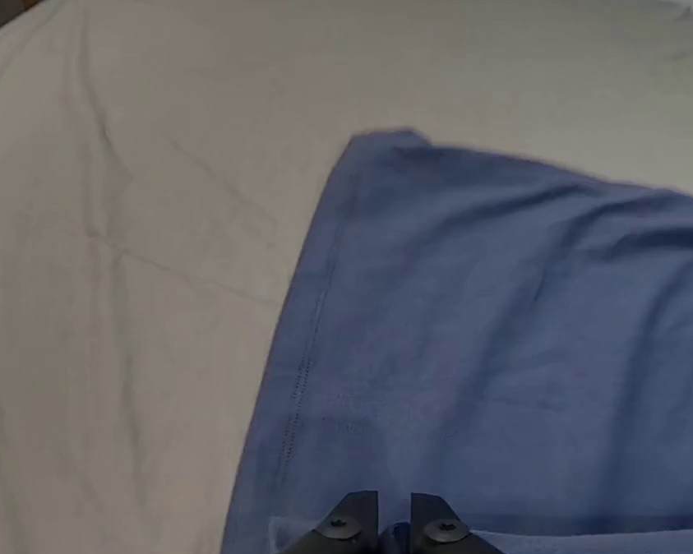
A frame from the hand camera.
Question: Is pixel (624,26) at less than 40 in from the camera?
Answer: yep

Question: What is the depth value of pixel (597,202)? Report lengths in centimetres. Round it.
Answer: about 27 cm

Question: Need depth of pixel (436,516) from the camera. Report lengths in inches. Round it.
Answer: about 4 in

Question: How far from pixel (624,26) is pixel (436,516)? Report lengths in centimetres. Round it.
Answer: about 76 cm

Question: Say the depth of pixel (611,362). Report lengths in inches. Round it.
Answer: about 8 in

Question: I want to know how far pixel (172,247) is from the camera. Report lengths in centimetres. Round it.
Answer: about 26 cm

